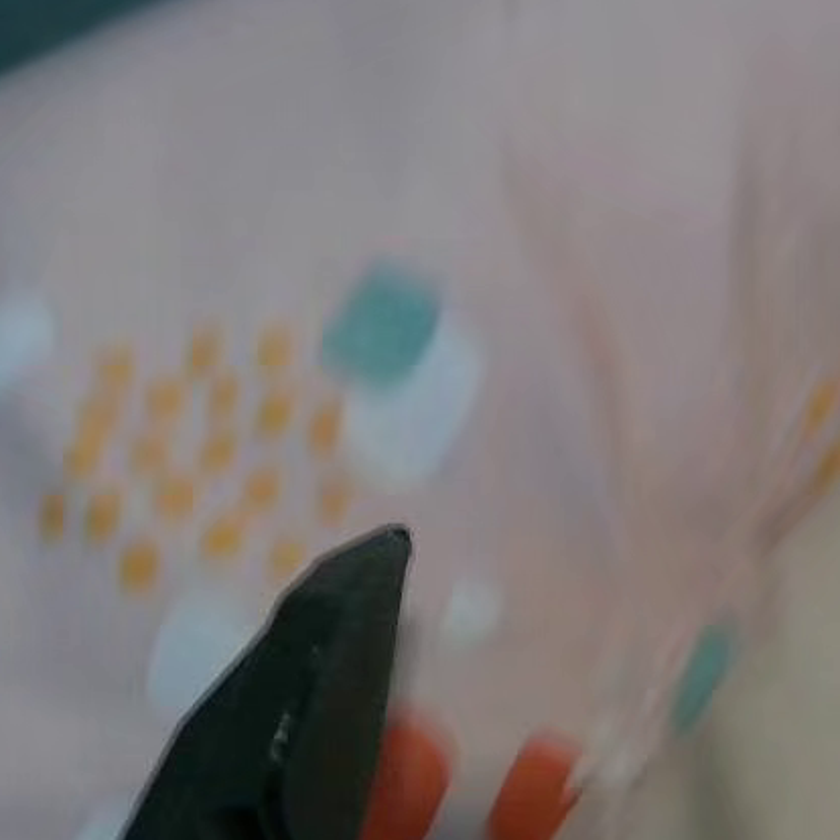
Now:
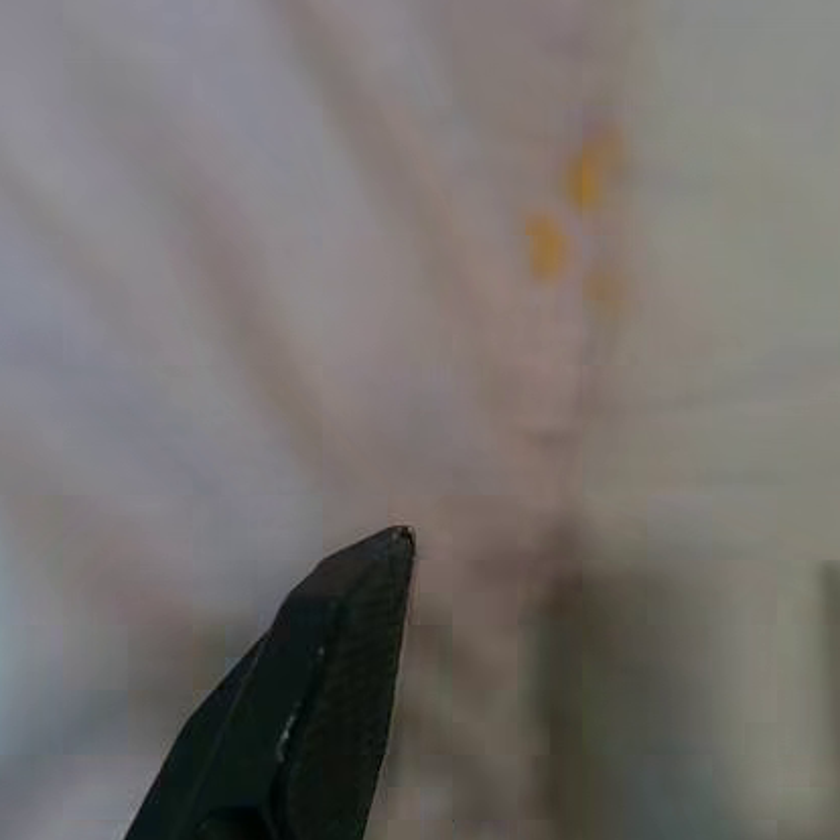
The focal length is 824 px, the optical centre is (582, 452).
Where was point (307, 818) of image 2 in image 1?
on the gripper
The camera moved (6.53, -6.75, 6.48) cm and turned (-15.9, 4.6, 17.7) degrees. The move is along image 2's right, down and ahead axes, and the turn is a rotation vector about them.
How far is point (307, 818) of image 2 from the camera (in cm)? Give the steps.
In image 1: it moves with the camera, so can't triangulate
Depth by eye ≈ 7.2 cm
